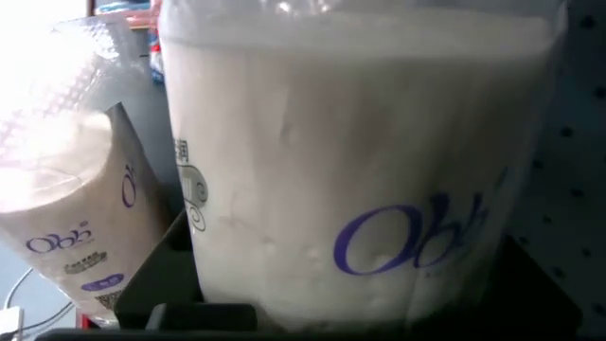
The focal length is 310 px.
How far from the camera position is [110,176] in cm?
17.4

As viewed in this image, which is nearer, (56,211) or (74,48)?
(56,211)

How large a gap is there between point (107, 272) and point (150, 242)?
3.1 centimetres

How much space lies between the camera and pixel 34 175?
6.11 inches

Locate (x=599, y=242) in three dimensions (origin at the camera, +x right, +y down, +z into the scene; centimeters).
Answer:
(17.4, 4.0, 17.9)

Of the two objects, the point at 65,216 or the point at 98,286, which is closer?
the point at 65,216

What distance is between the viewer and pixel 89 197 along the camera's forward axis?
6.52 inches

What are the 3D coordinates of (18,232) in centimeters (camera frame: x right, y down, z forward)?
(-13.7, 2.9, 15.5)

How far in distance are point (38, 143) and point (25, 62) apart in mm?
77

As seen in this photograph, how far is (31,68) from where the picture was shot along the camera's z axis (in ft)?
0.649

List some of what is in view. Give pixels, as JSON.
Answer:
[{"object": "white toilet paper pack", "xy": [360, 170]}]

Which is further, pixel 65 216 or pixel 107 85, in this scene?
pixel 107 85

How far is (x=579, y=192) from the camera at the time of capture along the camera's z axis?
18.5cm

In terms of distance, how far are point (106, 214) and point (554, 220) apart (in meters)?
0.274

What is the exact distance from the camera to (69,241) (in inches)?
6.82

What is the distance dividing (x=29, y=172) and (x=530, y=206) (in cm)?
29.5

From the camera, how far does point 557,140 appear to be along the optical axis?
190 millimetres

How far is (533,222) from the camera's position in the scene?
8.23 inches
